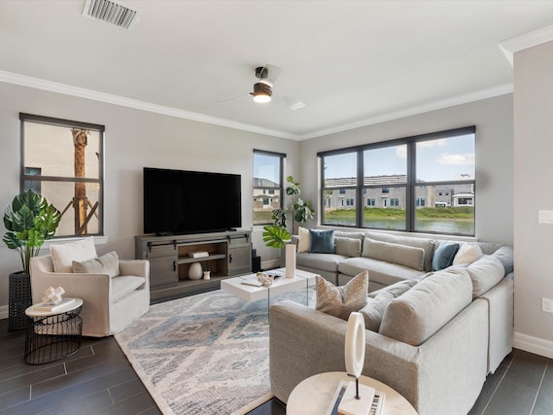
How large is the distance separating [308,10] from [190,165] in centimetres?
320

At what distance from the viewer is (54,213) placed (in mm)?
3288

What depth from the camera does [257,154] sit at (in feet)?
19.1

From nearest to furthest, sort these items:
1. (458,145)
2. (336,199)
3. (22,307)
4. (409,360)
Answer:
1. (409,360)
2. (22,307)
3. (458,145)
4. (336,199)

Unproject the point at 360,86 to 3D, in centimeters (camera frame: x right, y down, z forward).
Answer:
(106, -154, 381)

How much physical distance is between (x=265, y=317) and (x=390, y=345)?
2.17 meters

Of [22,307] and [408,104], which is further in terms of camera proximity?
[408,104]

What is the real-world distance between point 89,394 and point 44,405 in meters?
0.26

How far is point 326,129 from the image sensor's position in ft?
19.5

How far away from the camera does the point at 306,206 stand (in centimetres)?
607

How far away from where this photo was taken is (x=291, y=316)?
6.12 feet

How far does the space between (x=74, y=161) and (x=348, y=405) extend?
427 centimetres

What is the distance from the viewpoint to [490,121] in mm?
4024

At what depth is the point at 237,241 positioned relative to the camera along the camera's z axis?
493 centimetres

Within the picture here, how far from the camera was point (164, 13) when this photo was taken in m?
2.27

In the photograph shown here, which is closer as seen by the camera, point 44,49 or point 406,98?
point 44,49

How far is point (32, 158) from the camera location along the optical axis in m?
3.53

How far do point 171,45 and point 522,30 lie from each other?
3.13 metres

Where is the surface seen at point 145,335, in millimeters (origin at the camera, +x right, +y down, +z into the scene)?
(-1333, 1300, 2916)

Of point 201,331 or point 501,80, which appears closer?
point 201,331

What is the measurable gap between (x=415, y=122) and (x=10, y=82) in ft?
18.1

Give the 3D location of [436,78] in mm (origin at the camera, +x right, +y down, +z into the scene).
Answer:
(1907, -1542, 3583)

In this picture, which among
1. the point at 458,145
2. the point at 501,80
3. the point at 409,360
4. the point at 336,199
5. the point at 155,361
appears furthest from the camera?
the point at 336,199
